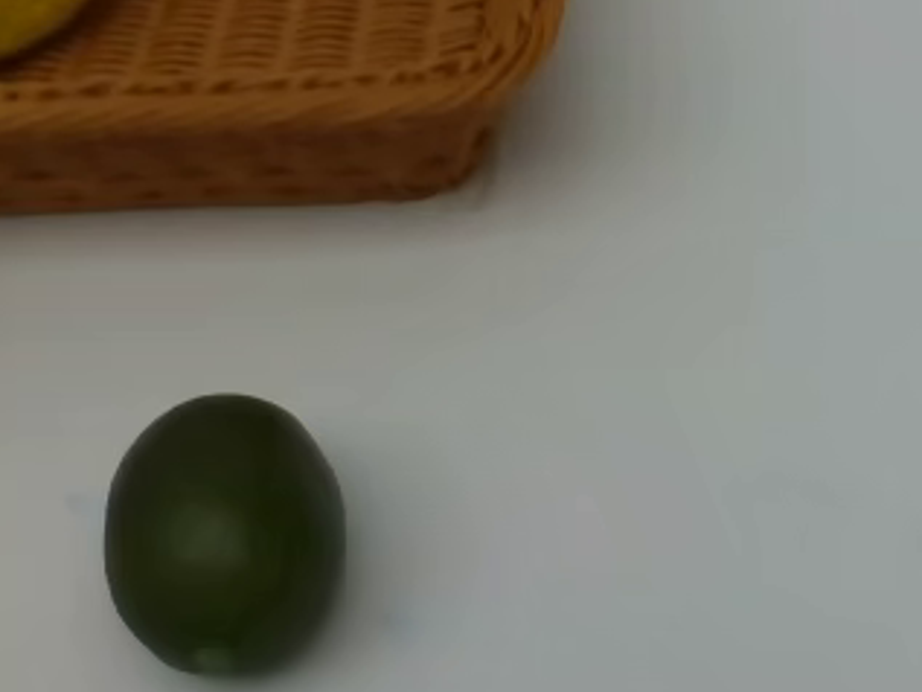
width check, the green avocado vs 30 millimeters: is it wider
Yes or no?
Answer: yes
